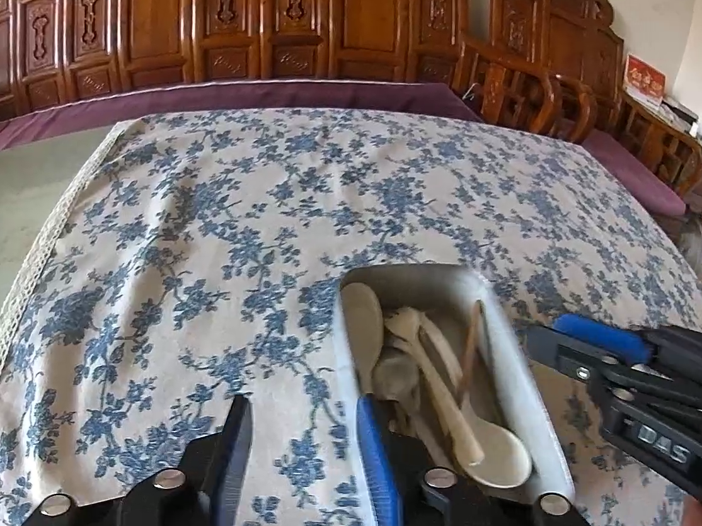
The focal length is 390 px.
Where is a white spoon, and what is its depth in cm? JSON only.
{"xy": [360, 305], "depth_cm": 27.6}
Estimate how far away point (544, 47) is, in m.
1.005
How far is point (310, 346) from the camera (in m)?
0.299
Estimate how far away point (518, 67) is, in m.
0.753
